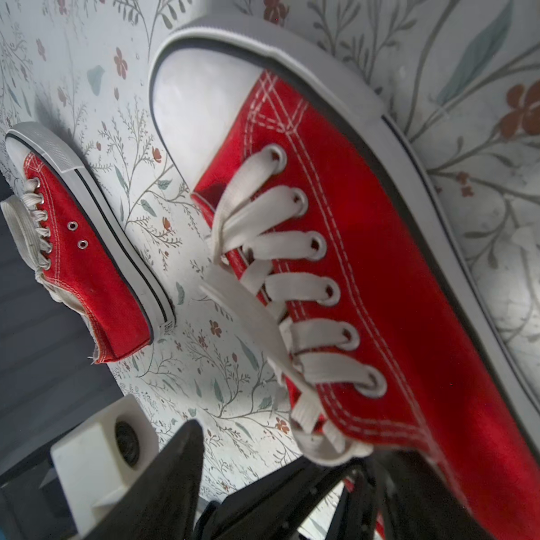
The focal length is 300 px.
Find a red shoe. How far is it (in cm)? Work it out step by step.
Position in the image: (78, 252)
Edge pixels: (6, 136), (140, 348)
Size in the image = sqrt((140 - 6)**2 + (348 - 136)**2) = 251 px
Actual size ~ 23.9 cm
Depth = focal length * actual size / size in the image = 300 * 23.9 / 251 = 28.6 cm
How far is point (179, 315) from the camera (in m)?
0.30
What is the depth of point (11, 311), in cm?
55.0
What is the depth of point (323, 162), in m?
0.10
